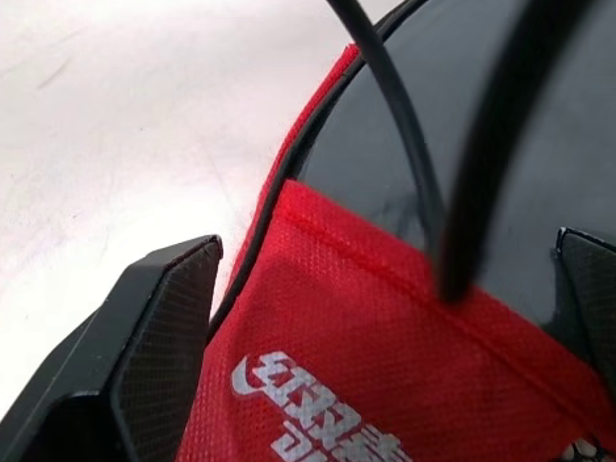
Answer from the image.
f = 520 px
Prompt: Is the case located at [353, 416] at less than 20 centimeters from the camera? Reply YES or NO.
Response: YES

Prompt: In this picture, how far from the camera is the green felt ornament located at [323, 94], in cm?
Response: I can't spot any green felt ornament.

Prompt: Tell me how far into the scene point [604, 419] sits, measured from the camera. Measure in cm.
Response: 8.4 centimeters

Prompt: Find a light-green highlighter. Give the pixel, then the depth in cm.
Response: I can't tell, because I don't see any light-green highlighter.

